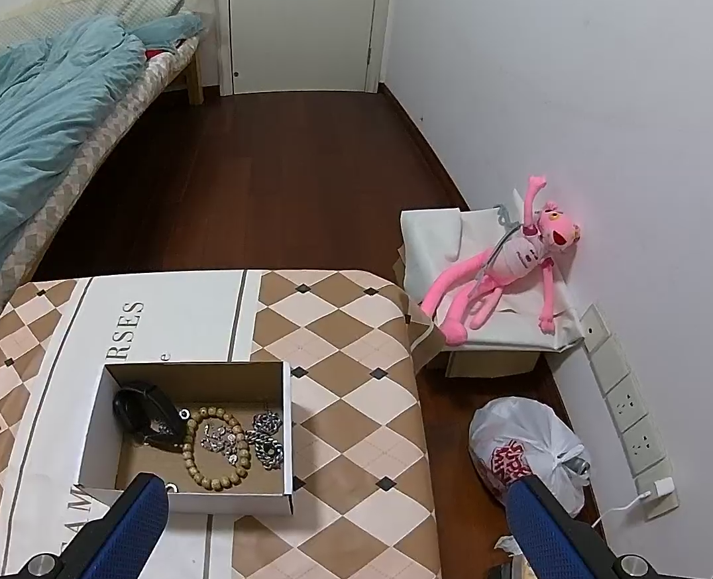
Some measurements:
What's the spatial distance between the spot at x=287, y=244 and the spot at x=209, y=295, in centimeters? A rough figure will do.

80 centimeters

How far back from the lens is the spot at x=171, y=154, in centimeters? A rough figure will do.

167 centimeters

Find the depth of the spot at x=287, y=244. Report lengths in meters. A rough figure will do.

1.27 meters

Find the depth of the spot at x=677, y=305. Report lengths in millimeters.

537 millimeters

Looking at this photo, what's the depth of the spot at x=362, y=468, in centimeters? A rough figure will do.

36 centimeters

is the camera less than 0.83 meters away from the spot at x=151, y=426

yep

